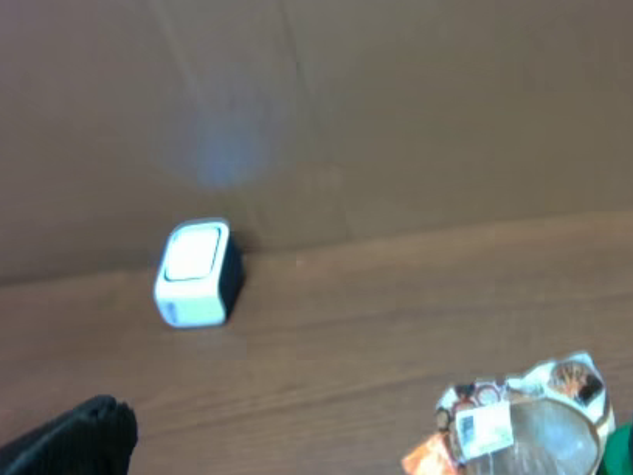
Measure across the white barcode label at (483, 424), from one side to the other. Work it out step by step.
Actual size ≈ 3.4 cm
Opposite edges: (480, 408), (490, 452)
Apparent size = √((490 - 480)² + (452 - 408)²) = 45 px
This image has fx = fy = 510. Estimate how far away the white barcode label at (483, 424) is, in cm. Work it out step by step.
Depth = focal length × actual size / apparent size = 510 × 3.4 / 45 = 38.5 cm
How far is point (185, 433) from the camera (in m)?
0.54
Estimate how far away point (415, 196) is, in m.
0.70
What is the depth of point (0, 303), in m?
0.82
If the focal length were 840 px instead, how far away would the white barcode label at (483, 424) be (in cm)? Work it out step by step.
Depth = focal length × actual size / apparent size = 840 × 3.4 / 45 = 63.5 cm
